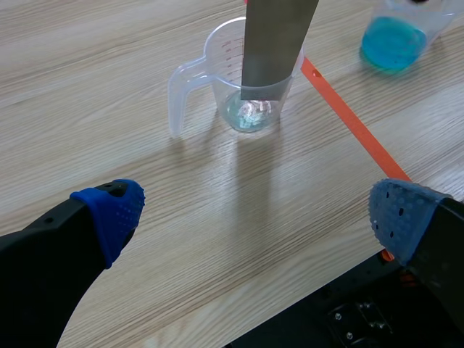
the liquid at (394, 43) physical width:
7.1 centimetres
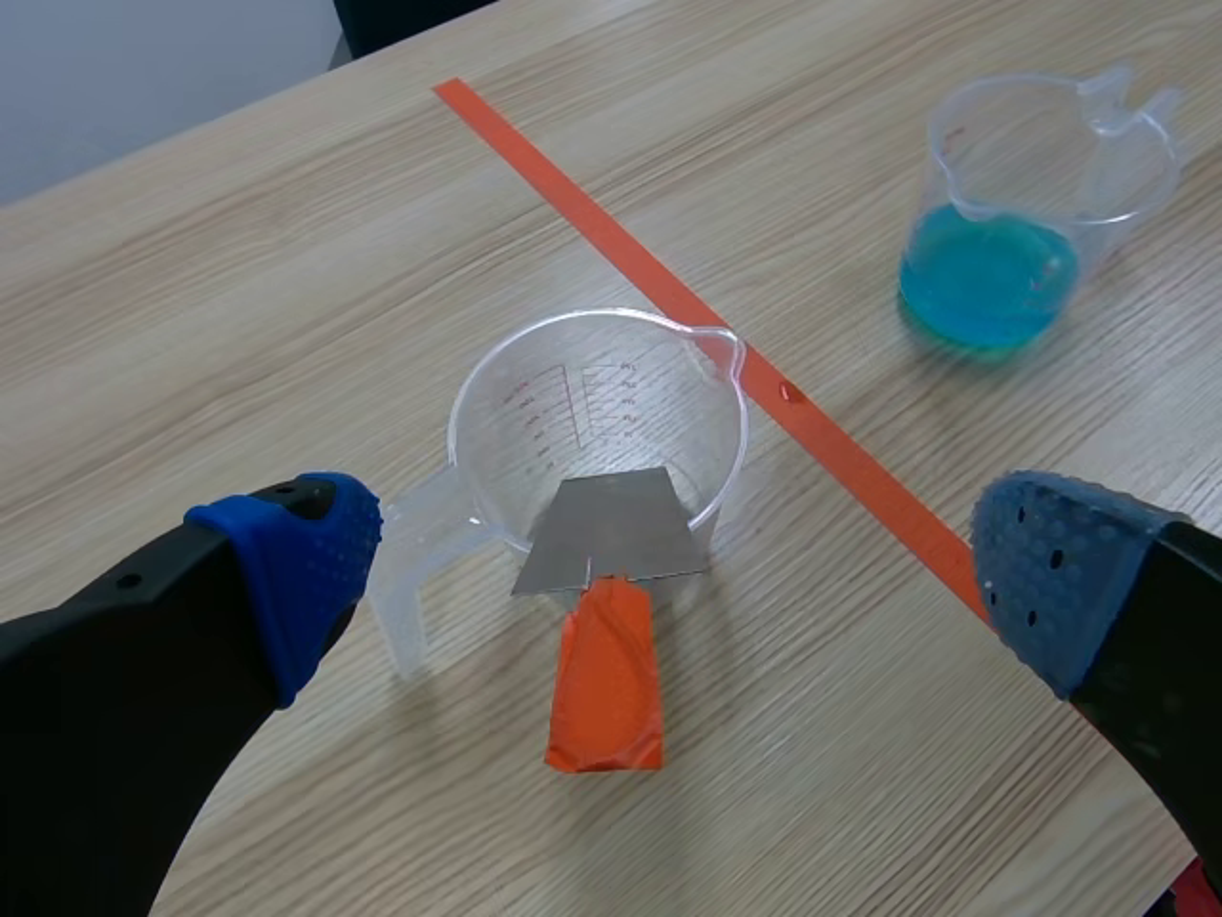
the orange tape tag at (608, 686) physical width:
1.8 centimetres
